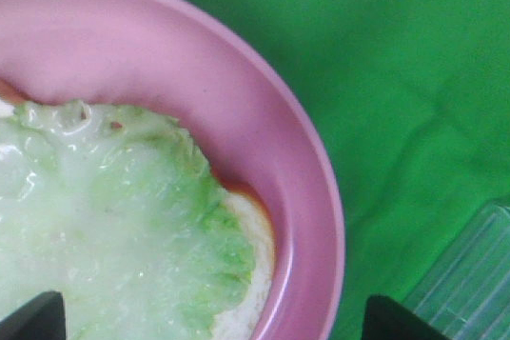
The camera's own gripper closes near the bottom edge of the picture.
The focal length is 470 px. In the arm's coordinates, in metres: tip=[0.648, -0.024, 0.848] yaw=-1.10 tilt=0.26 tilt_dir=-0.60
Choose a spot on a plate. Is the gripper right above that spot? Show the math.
Plate: pixel (153, 51)
Spot straight below the gripper: (178, 252)
Error right in the image ~ -0.006 m
Error up in the image ~ 0.072 m
Image right, in the arm's axes = (cos(yaw), sin(yaw)) = (cos(-1.10), sin(-1.10)) = (0.454, -0.891)
Image up, in the arm's axes = (-sin(yaw), cos(yaw)) = (0.891, 0.454)
Move = error right * image right + error up * image up = -0.006 * (0.454, -0.891) + 0.072 * (0.891, 0.454) = (0.061, 0.038) m
New position = tip + move = (0.648, -0.024) + (0.061, 0.038) = (0.709, 0.014) m
Length of the move = sqrt(0.061**2 + 0.038**2) = 0.072 m
Lined up (within 0.02 m)? 0.072 >= 0.02, so no
